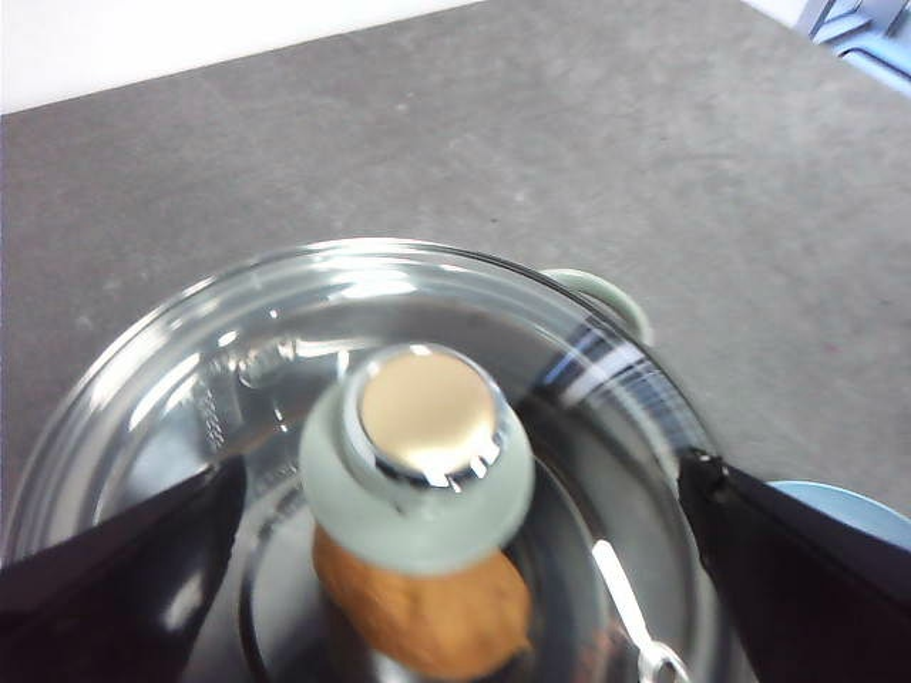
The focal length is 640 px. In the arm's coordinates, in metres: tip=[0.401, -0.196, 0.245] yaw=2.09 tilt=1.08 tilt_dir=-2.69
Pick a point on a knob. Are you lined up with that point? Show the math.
Knob: pixel (417, 437)
Going straight down, the gripper lands at: (421, 658)
Error right in the picture ≈ -0.009 m
Error up in the picture ≈ 0.031 m
Picture right, in the arm's axes = (cos(yaw), sin(yaw)) = (cos(2.09), sin(2.09)) = (-0.496, 0.868)
Picture up, in the arm's axes = (-sin(yaw), cos(yaw)) = (-0.868, -0.496)
Move = error right × picture right + error up × picture up = -0.009 × (-0.496, 0.868) + 0.031 × (-0.868, -0.496) = (-0.022, -0.023) m
Target = tip + move = (0.401, -0.196) + (-0.022, -0.023) = (0.379, -0.219) m
Length of the move = √((-0.022)² + (-0.023)²) = 0.032 m
Lined up (within 0.02 m)? 0.032 ≥ 0.02, so no
